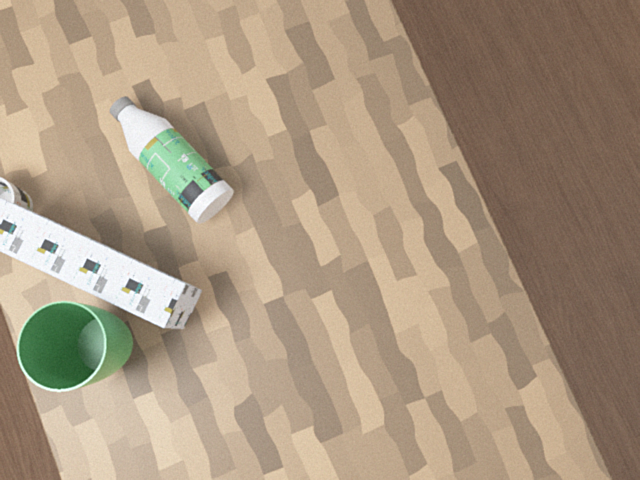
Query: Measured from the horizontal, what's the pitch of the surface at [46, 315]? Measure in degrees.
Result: 89
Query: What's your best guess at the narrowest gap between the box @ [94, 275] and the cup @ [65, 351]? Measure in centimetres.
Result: 1.1
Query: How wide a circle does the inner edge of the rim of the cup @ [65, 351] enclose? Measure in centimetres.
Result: 8.7
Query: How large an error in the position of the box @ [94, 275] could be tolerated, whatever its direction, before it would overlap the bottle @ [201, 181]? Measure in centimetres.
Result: 7.0
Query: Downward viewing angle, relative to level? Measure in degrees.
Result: 82
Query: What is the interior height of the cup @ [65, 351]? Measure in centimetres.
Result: 13.4
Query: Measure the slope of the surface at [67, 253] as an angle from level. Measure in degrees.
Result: 0
